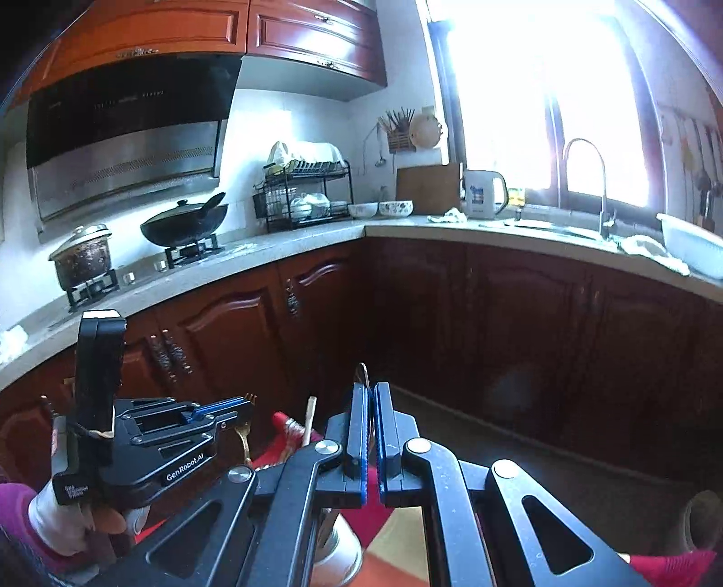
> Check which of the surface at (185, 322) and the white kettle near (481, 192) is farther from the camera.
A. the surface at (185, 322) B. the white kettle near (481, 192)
B. the white kettle near (481, 192)
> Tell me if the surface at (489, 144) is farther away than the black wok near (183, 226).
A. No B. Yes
B. Yes
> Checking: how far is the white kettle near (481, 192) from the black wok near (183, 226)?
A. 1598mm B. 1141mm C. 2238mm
B. 1141mm
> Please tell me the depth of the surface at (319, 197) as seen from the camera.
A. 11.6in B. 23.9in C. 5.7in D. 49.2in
D. 49.2in
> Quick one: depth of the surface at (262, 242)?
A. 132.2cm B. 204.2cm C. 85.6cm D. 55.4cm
C. 85.6cm
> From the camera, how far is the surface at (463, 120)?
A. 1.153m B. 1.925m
A. 1.153m
